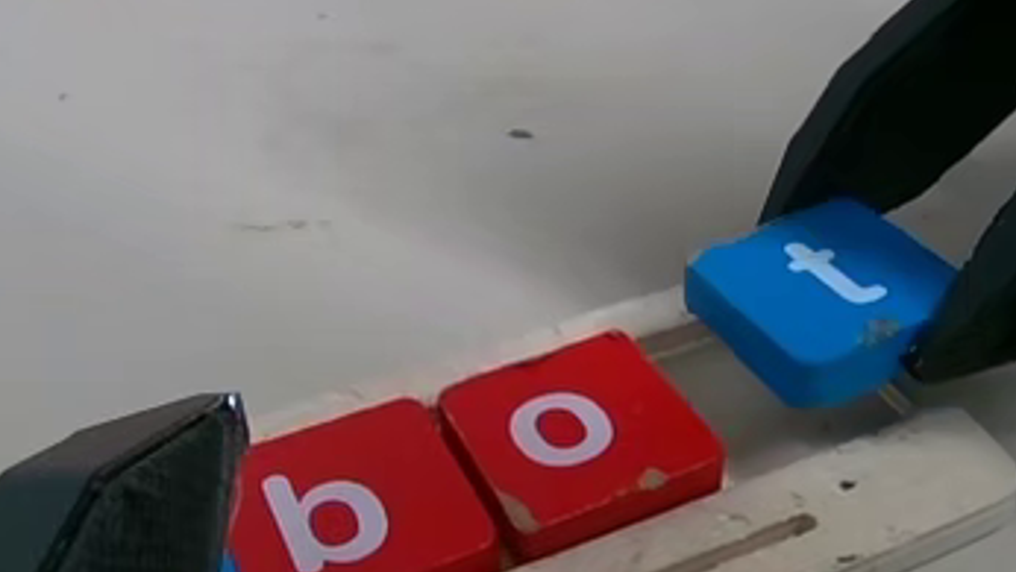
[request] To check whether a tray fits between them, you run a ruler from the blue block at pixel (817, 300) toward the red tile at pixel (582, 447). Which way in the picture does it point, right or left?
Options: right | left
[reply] left
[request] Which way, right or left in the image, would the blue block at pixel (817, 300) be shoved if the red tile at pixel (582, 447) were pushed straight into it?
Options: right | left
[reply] right
